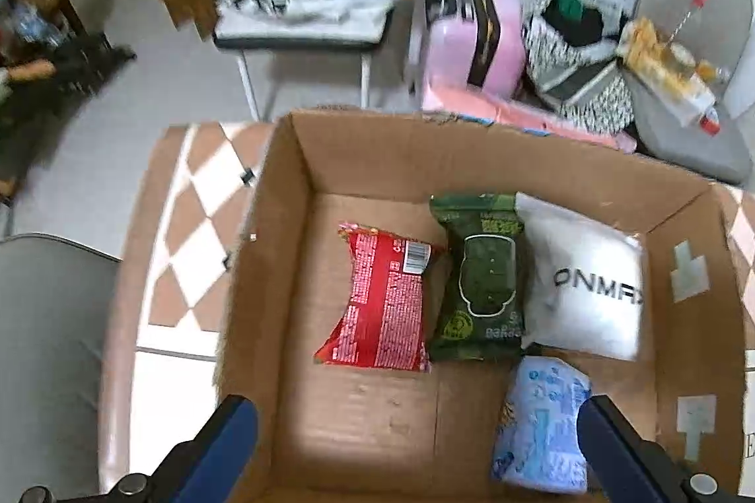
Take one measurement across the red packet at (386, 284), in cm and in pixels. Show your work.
True size: about 9.1 cm
Endpoints: (370, 367), (396, 235)
Size in the image = sqrt((396 - 370)^2 + (367 - 235)^2) = 135 px
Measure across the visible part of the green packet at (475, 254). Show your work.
True size: about 11.8 cm
Endpoints: (475, 195), (475, 359)
Size in the image = 359 - 195 = 164 px
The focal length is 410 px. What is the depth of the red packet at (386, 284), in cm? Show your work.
Distance = focal length * true size / size in the image = 410 * 9.1 / 135 = 27.6 cm
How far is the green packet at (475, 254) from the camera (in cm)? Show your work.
Distance = focal length * true size / size in the image = 410 * 11.8 / 164 = 29.5 cm
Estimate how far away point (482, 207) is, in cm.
28.9
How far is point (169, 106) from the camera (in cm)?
112.9
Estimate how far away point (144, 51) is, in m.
1.197
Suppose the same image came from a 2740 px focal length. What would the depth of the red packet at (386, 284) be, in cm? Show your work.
Distance = focal length * true size / size in the image = 2740 * 9.1 / 135 = 184.7 cm
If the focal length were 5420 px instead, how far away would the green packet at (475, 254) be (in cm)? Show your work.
Distance = focal length * true size / size in the image = 5420 * 11.8 / 164 = 390.0 cm
